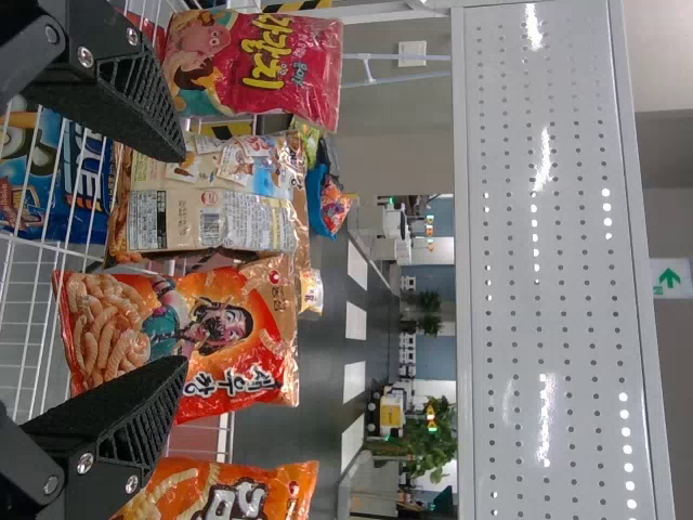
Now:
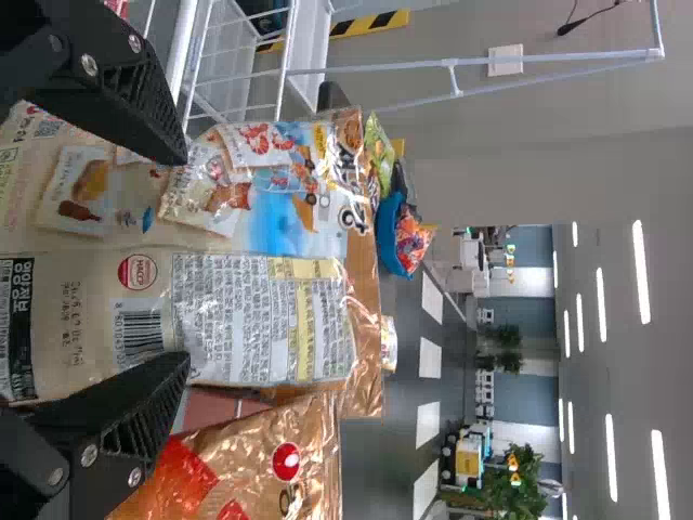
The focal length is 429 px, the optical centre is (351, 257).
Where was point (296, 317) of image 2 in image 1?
[272, 222]
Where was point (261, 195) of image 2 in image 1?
[257, 169]
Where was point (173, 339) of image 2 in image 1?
[223, 226]
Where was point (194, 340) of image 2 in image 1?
[232, 227]
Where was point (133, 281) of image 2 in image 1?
[207, 201]
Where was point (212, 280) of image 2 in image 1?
[238, 202]
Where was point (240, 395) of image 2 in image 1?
[248, 255]
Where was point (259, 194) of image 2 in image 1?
[256, 168]
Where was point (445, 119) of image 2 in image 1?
[363, 103]
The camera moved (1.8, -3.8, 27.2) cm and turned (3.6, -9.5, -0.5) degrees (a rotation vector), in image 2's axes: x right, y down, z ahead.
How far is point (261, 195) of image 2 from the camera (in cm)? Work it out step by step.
Same point in image 1: (257, 169)
Lens distortion: small
Without the rotation = (257, 169) rotated by (-3.6, 9.5, 0.5) degrees = (331, 198)
Disparity in x = 331 - 261 = 70 px
Pixels from centre = 331 - 351 = -20 px
Depth = (focal length × move right - pixels from centre × move ahead) / disparity = (429 × 1.8 - (-20) × 27.2) / 70 = (772.2 - (-544)) / 70 = 1316.2 / 70 = 18.8 cm
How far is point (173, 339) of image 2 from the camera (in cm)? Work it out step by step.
Same point in image 1: (223, 226)
Lens distortion: small
Without the rotation = (223, 226) rotated by (-3.6, 9.5, 0.5) degrees = (298, 253)
Disparity in x = 298 - 173 = 125 px
Pixels from centre = 298 - 351 = -53 px
Depth = (focal length × move right - pixels from centre × move ahead) / disparity = (429 × 1.8 - (-53) × 27.2) / 125 = (772.2 - (-1441.6)) / 125 = 2213.8 / 125 = 17.7 cm
